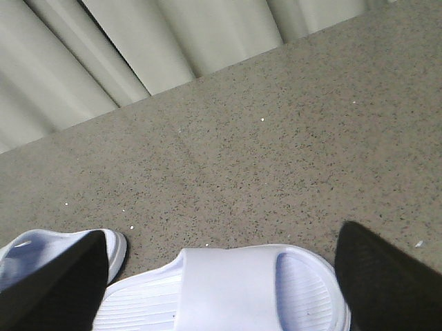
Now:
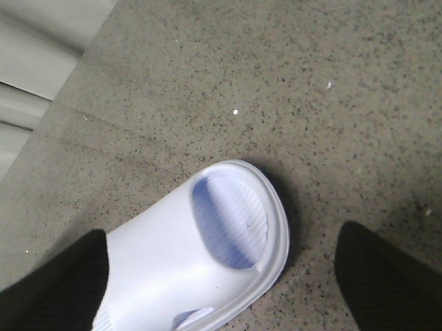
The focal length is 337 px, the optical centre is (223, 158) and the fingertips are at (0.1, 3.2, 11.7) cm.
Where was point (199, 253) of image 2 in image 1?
[269, 315]
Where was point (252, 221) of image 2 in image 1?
[314, 312]
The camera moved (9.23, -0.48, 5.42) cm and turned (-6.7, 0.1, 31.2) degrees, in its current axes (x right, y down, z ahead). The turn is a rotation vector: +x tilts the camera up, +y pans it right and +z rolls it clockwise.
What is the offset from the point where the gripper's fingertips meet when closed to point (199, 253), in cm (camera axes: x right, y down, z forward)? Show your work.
Match in image 1: (269, 315)
Lens distortion: small
With the camera's turn undone = (269, 315) rotated by (6.7, -0.1, -31.2) degrees = (328, 227)
Parallax in x = 328 - 199 = 129 px
Pixels from centre = 328 - 223 = 105 px
Depth = (focal length * move right - pixels from centre * move ahead) / parallax = (337 * 9.23 - 105 * 5.42) / 129 = (3110.51 - 569.1) / 129 = 2541.41 / 129 = 19.7 cm
Right of the camera = (x - centre x) * depth / focal length = (199 - 223) * 19.7 / 337 = -1.4 cm
Down from the camera = (y - centre y) * depth / focal length = (253 - 158) * 19.7 / 337 = 5.6 cm
Offset = (right, down, depth) - fingertips = (-1.4, 5.6, 19.7) - (0.1, 3.2, 11.7) = (-1.5, 2.4, 8.0) cm
Between the fingers? no
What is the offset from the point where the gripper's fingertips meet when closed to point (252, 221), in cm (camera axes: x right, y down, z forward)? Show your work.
Match in image 1: (314, 312)
Lens distortion: small
With the camera's turn undone = (314, 312) rotated by (6.7, -0.1, -31.2) degrees = (364, 203)
Parallax in x = 364 - 252 = 112 px
Pixels from centre = 364 - 223 = 141 px
Depth = (focal length * move right - pixels from centre * move ahead) / parallax = (337 * 9.23 - 141 * 5.42) / 112 = (3110.51 - 764.22) / 112 = 2346.29 / 112 = 20.9 cm
Right of the camera = (x - centre x) * depth / focal length = (252 - 223) * 20.9 / 337 = 1.8 cm
Down from the camera = (y - centre y) * depth / focal length = (221 - 158) * 20.9 / 337 = 3.9 cm
Offset = (right, down, depth) - fingertips = (1.8, 3.9, 20.9) - (0.1, 3.2, 11.7) = (1.7, 0.7, 9.2) cm
Between the fingers? no
